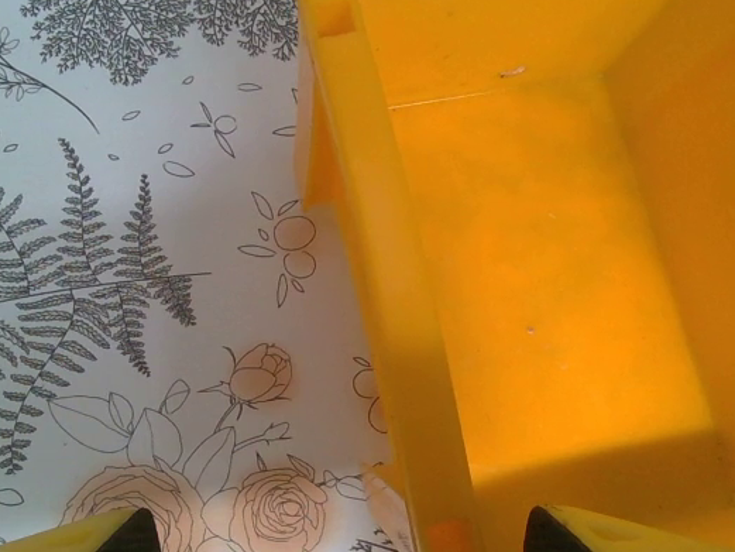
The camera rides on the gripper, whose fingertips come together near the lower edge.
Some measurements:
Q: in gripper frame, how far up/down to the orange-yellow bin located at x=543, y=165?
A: The gripper should go 43 millimetres up.
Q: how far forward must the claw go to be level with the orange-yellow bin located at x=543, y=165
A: It's 113 millimetres.
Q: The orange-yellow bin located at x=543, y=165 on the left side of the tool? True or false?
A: false
